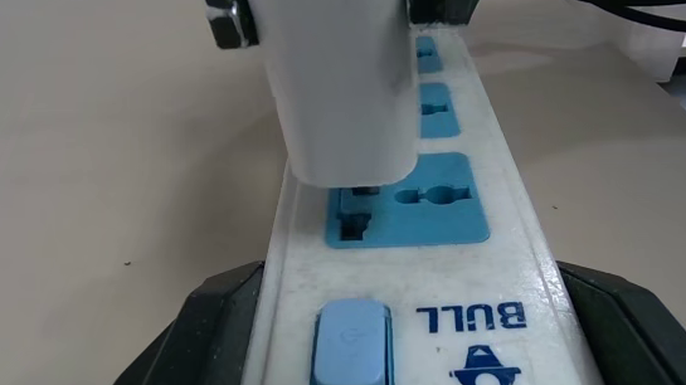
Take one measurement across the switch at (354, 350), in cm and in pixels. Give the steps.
Real span ≈ 1.1 cm
Edges: (315, 350), (388, 351)
Span in pixels = √((388 - 315)² + (351 - 350)²) = 73 px
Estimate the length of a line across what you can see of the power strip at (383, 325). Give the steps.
Real span ≈ 5.8 cm
Edges: (244, 381), (551, 258)
Span in pixels = √((551 - 244)² + (381 - 258)²) = 331 px
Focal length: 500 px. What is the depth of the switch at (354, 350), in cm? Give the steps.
Distance = focal length · real span / span in pixels = 500 · 1.1 / 73 = 7.5 cm
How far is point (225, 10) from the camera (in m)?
0.06
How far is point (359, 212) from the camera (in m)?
0.10
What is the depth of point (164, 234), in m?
0.16
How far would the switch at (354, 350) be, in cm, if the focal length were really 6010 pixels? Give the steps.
Distance = focal length · real span / span in pixels = 6010 · 1.1 / 73 = 90.6 cm
